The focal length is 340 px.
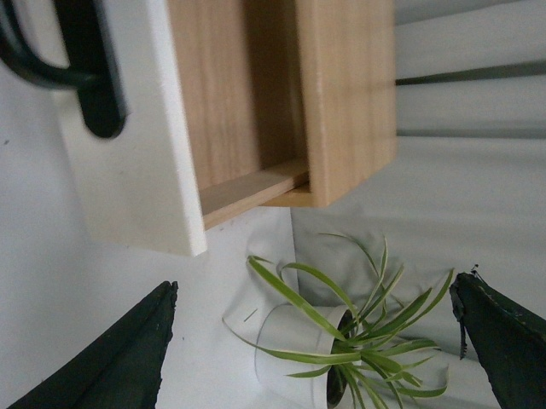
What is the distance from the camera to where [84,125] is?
0.152 metres

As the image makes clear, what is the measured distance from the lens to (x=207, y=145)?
0.243m

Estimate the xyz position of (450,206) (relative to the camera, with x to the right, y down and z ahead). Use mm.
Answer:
(251, -3, 477)

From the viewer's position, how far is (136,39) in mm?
126

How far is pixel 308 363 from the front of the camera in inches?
18.86

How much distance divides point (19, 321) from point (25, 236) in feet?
0.214

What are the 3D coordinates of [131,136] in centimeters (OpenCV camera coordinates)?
(-5.9, -3.0, 14.1)

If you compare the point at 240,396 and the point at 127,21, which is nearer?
the point at 127,21

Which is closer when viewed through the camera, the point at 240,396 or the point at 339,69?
the point at 339,69

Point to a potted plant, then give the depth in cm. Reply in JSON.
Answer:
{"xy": [342, 340], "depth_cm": 48.8}

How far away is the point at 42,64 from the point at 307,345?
46.8 cm

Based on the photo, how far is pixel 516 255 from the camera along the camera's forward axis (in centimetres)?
44.7

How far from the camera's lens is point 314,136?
221mm

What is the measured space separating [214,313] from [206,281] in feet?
0.159

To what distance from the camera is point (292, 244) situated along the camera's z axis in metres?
0.644

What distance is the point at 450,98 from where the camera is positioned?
430mm

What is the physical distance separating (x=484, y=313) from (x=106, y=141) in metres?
0.154

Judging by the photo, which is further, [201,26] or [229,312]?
[229,312]
